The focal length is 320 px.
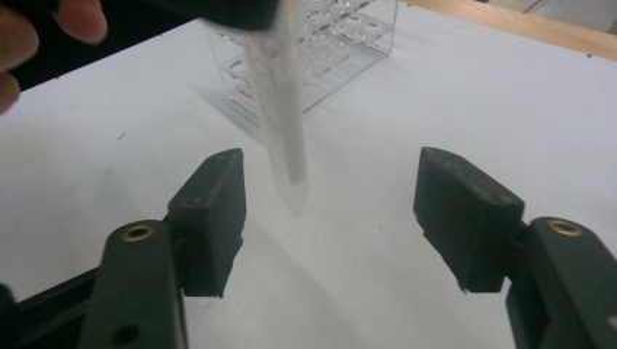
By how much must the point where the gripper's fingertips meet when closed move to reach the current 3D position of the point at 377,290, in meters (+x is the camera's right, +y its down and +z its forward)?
(0.030, 0.059, 0.066)

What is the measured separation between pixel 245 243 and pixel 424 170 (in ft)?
0.45

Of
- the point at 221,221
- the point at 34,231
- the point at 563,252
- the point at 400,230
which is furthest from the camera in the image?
the point at 34,231

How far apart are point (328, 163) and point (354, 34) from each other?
0.14m

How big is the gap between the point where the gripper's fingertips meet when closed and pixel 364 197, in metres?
0.11

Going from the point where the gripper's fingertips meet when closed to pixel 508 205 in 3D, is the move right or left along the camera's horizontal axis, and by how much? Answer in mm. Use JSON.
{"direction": "right", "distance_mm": 37}

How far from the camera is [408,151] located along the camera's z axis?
241 mm

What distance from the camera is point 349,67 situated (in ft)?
1.01

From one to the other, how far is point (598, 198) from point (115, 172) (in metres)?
0.34

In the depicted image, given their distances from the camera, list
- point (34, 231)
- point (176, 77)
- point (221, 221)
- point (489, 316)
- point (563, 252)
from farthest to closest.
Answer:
point (176, 77) → point (34, 231) → point (489, 316) → point (221, 221) → point (563, 252)

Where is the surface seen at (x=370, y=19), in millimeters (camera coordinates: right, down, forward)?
(62, -153, 312)

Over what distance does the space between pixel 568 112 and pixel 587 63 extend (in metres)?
0.08

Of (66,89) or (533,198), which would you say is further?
(66,89)

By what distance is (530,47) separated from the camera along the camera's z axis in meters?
0.32

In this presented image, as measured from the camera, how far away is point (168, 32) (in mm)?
400

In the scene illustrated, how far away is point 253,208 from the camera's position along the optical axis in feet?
0.72

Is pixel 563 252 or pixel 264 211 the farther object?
pixel 264 211

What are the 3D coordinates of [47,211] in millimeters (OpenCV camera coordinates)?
(-191, 27, 230)

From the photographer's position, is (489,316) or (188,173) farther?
(188,173)

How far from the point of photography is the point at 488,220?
0.07 m

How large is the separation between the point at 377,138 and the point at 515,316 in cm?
19.2

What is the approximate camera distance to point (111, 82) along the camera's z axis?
1.098 feet

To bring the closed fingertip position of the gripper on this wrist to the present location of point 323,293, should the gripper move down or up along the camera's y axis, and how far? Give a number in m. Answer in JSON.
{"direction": "down", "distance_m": 0.061}

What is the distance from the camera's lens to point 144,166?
0.829ft

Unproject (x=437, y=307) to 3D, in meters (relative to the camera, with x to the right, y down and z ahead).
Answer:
(0.069, 0.072, 0.169)

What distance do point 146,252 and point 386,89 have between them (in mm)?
267

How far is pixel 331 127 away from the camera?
265 mm
